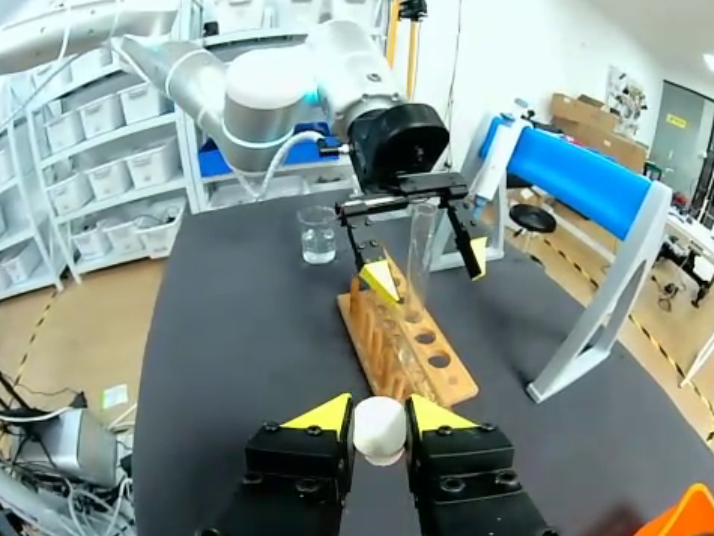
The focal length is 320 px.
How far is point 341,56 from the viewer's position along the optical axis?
0.292m

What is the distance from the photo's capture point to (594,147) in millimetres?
2316

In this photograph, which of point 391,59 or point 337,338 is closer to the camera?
point 337,338

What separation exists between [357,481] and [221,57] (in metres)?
2.361

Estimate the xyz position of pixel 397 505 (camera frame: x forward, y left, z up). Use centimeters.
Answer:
(23.0, -3.3, -21.8)

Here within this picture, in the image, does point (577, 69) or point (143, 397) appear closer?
point (143, 397)

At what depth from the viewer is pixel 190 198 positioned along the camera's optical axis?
68.77 inches

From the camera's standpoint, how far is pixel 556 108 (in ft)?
8.175

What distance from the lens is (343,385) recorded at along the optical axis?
0.350m

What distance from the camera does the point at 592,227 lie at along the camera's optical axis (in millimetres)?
2496

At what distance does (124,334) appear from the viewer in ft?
4.500

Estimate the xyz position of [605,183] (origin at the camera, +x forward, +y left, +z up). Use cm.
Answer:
(24.6, -25.3, 9.2)

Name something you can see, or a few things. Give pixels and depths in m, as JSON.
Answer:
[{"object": "small white stopper", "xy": [381, 436], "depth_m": 0.085}]

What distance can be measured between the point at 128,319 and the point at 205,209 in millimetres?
820

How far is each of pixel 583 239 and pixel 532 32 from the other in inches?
84.46

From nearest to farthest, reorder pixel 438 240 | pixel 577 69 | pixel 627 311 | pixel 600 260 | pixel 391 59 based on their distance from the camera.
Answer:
pixel 627 311 < pixel 438 240 < pixel 391 59 < pixel 600 260 < pixel 577 69

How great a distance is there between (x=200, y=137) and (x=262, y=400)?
2050 mm

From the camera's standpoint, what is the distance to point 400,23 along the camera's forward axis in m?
1.883
